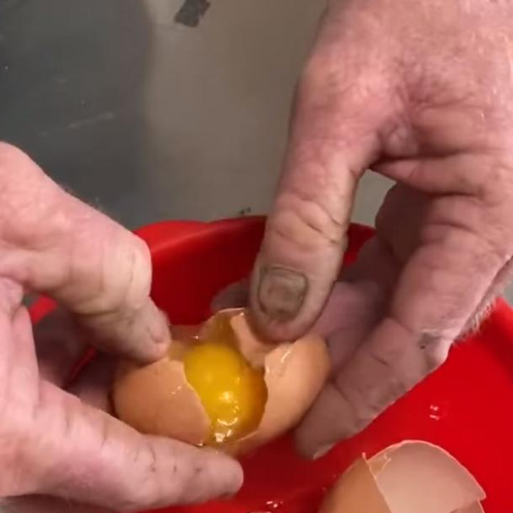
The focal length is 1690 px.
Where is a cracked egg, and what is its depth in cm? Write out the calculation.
Pixel: (222, 385)
Edge pixels: (113, 400), (328, 372)
Size in pixels = √((328 - 113)² + (400 - 372)²) = 217 px
Physical size ≈ 5.8 cm
Depth = focal length · physical size / size in pixels = 1690 · 5.8 / 217 = 45.2 cm
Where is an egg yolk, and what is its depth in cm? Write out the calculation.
Pixel: (226, 388)
Edge pixels: (201, 343), (249, 432)
Size in pixels = √((249 - 201)² + (432 - 343)²) = 101 px
Physical size ≈ 2.7 cm
Depth = focal length · physical size / size in pixels = 1690 · 2.7 / 101 = 45.2 cm
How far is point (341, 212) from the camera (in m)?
0.407
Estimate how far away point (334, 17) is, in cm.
41.1
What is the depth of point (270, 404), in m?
0.447
